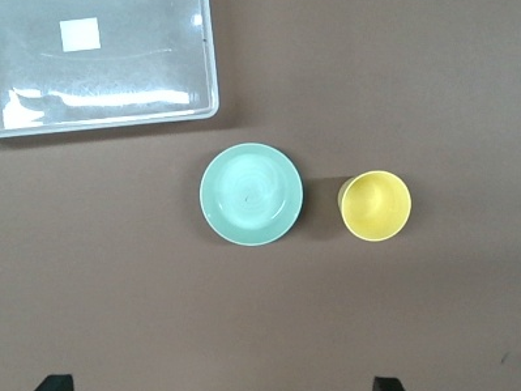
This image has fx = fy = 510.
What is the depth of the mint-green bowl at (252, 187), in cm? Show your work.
Real size ≈ 12.3 cm
Opposite edges: (251, 143), (251, 245)
Apparent size = 245 - 143 = 102 px
Depth = focal length × real size / apparent size = 510 × 12.3 / 102 = 61.5 cm
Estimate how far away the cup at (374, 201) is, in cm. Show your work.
Real size ≈ 8.2 cm
Opposite edges: (365, 173), (387, 238)
Apparent size = √((387 - 365)² + (238 - 173)²) = 69 px
Depth = focal length × real size / apparent size = 510 × 8.2 / 69 = 60.6 cm
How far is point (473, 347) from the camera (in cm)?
66.1
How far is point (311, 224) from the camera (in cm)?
63.9
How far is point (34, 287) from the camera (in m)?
0.65
